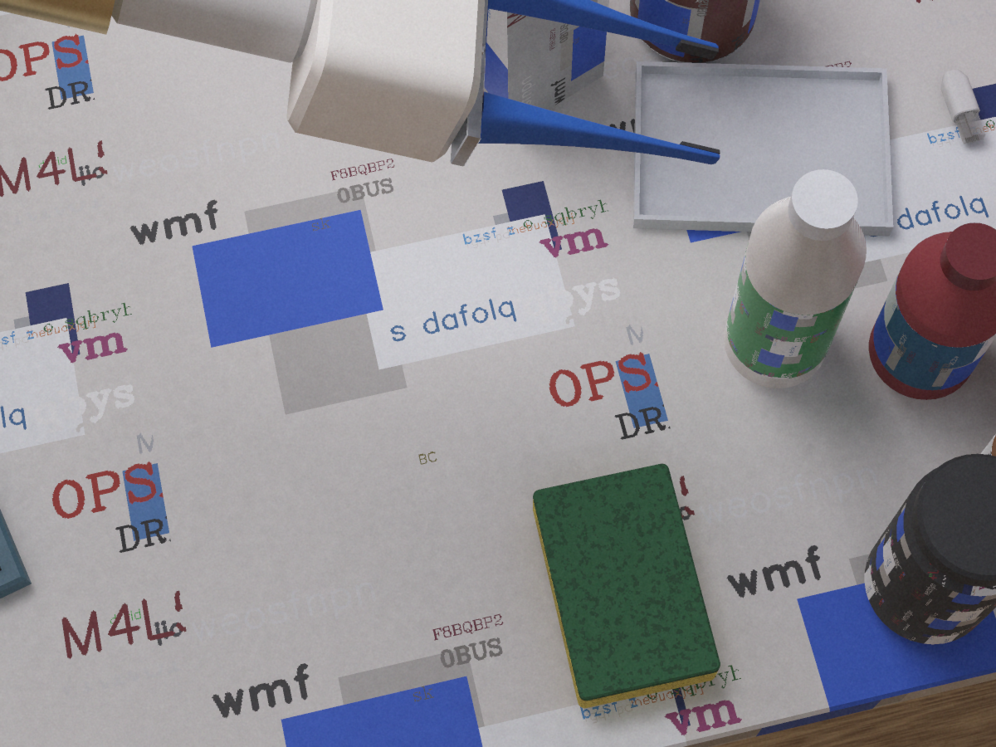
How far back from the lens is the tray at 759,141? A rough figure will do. 102cm
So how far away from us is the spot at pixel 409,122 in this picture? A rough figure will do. 68cm
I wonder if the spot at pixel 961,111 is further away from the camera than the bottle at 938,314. yes
